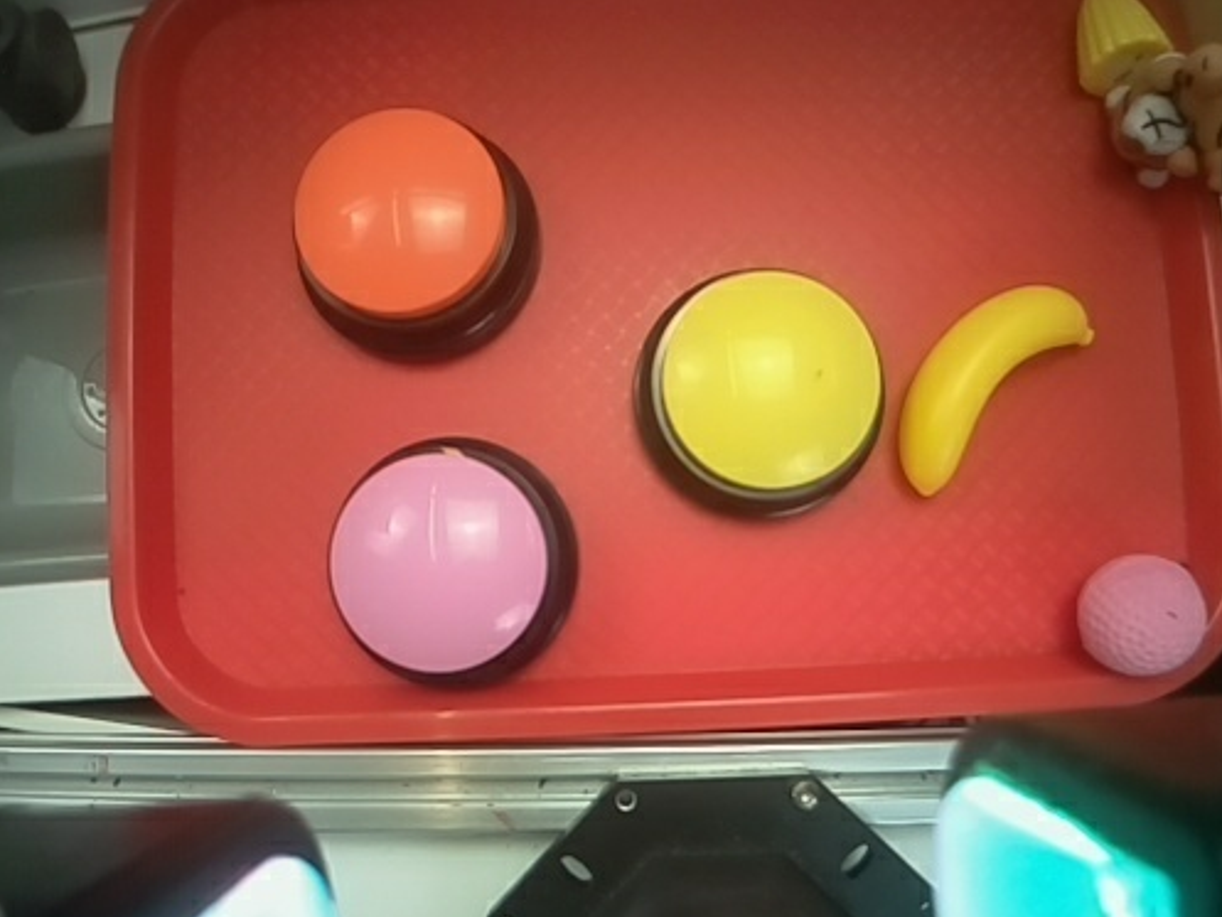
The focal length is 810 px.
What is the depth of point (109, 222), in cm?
28.6
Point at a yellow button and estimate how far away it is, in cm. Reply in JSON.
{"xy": [770, 384], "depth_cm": 26.0}
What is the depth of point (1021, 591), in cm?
29.5
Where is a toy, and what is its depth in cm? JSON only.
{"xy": [979, 379], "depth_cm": 27.5}
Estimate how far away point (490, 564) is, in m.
0.26
